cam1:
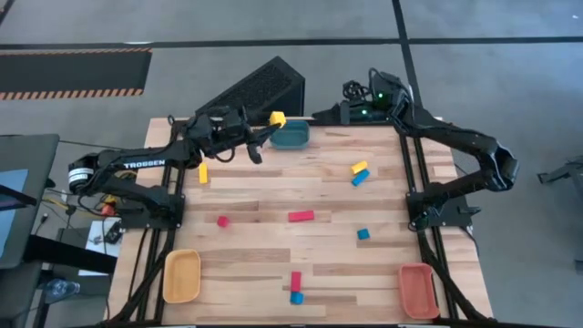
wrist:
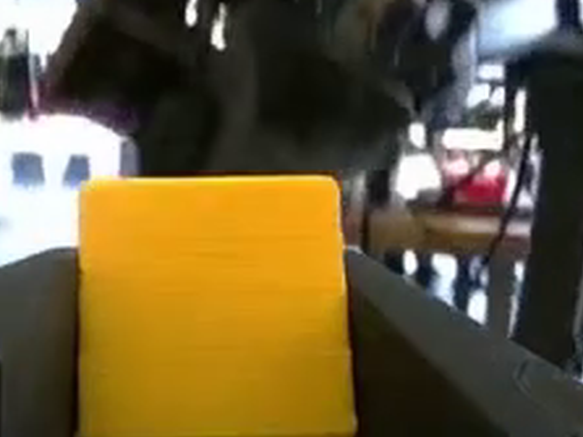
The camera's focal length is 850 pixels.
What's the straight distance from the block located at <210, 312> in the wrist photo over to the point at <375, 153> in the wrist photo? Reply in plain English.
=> 17.8cm
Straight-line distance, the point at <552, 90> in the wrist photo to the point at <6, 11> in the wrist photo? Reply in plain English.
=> Roughly 417.8cm.
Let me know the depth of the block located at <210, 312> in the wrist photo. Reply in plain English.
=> 9.3cm or so.
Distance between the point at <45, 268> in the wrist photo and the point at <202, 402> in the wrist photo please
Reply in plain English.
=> Around 2.3cm.
